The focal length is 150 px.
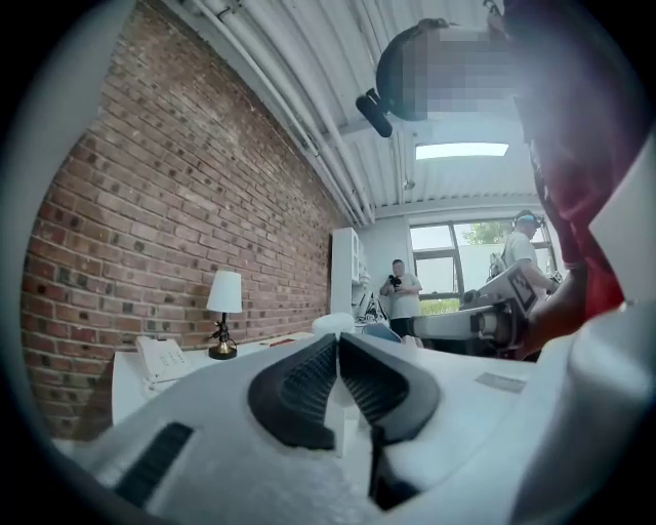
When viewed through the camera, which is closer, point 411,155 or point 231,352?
point 231,352

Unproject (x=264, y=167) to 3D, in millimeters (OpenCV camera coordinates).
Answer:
(-504, -726, 1043)

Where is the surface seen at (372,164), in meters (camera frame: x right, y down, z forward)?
(0.636, -1.452, 2.065)

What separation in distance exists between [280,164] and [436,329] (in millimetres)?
1523

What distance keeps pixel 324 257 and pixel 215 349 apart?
1477 millimetres

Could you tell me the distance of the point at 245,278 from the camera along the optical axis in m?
0.876

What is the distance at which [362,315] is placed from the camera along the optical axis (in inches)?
72.32

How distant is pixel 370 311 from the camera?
73.49 inches

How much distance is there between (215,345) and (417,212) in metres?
3.393

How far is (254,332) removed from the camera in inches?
34.76

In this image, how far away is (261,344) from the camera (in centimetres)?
84.3

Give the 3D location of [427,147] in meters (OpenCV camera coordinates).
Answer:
(1.021, -1.193, 1.242)

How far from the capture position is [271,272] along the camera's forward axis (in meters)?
1.082

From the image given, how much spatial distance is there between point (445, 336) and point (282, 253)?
1192mm

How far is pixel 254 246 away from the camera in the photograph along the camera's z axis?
0.958 meters

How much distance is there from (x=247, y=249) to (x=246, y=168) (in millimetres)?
558

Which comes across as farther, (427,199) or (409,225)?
(409,225)

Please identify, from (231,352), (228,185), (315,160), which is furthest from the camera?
(315,160)

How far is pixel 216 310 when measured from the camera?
555 millimetres

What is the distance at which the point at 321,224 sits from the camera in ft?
6.170

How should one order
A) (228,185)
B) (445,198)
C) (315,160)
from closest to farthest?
(228,185) < (315,160) < (445,198)

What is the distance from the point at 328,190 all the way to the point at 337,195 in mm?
200

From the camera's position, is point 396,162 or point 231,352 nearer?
point 231,352
